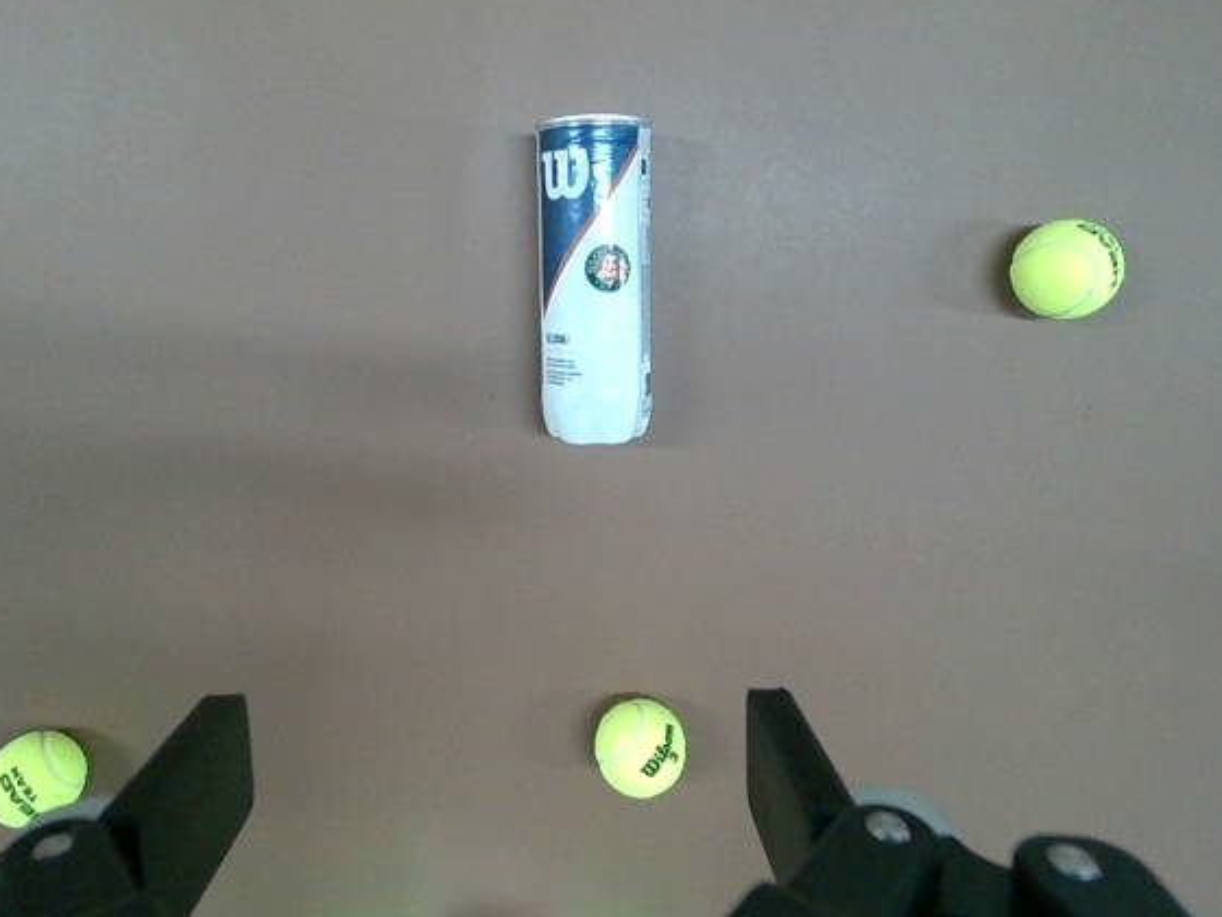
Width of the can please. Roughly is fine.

Roughly 3 inches

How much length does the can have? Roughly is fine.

Roughly 8 inches

